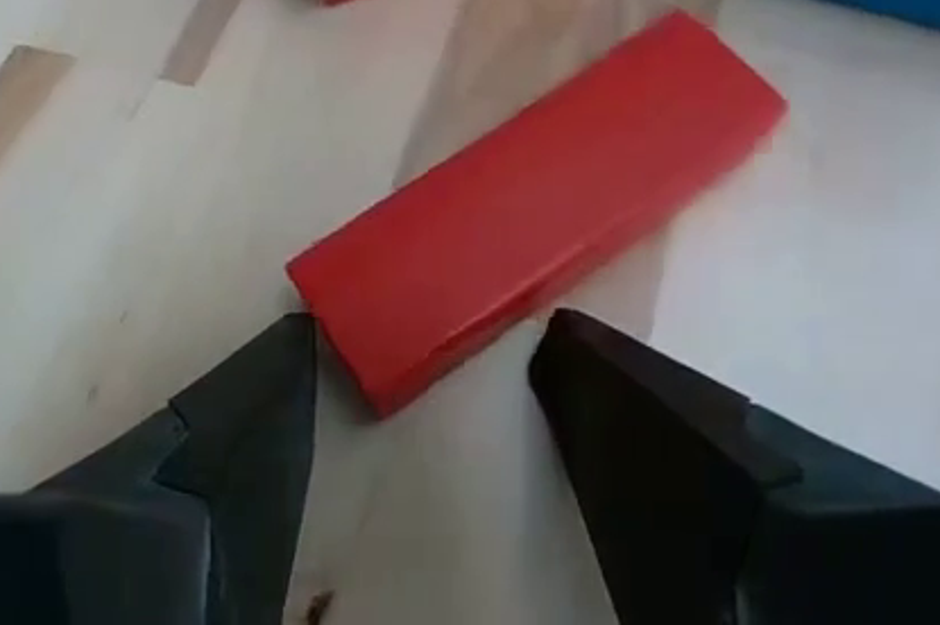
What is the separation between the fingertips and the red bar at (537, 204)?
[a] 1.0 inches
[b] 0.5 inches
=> [a]
